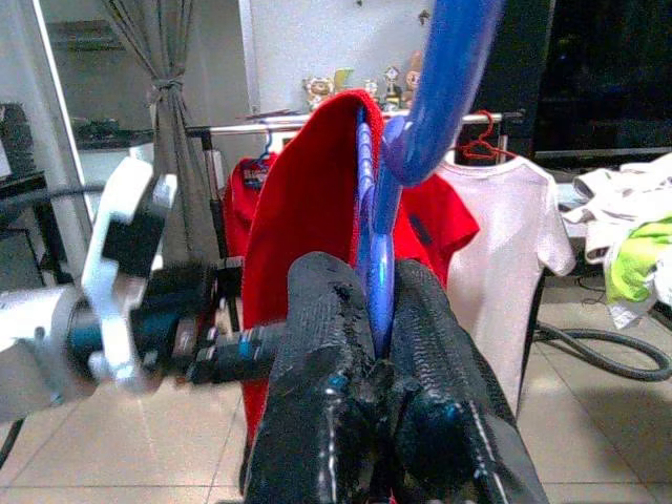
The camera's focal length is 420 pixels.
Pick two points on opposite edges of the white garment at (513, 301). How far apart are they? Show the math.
True size: about 56.1 cm
Endpoints: (501, 164), (520, 380)
Apparent size = sqrt((520 - 501)^2 + (380 - 164)^2) = 217 px
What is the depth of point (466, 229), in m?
0.91
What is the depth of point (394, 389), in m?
0.06
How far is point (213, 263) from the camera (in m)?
0.24
